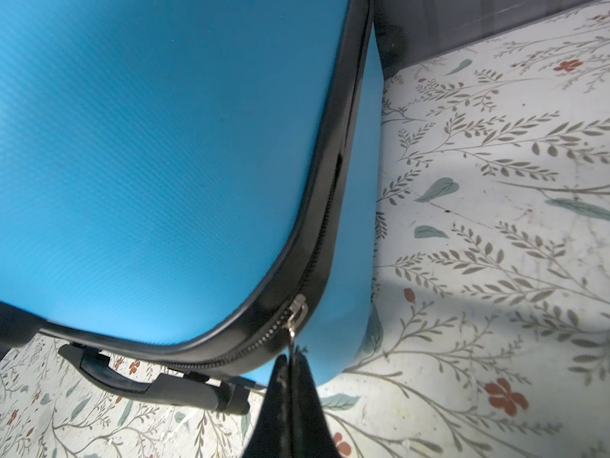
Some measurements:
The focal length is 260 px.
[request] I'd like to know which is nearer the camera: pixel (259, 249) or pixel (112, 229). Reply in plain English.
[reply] For pixel (259, 249) versus pixel (112, 229), closer to the camera is pixel (112, 229).
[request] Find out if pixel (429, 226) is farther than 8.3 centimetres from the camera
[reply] Yes
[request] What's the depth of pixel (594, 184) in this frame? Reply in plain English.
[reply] From the viewpoint of this photo, pixel (594, 184) is 16.1 centimetres away.
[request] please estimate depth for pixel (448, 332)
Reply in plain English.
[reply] From where the picture was taken, pixel (448, 332) is about 15.4 centimetres away.
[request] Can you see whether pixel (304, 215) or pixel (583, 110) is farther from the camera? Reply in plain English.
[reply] Given pixel (304, 215) and pixel (583, 110), the farther one from the lens is pixel (583, 110).
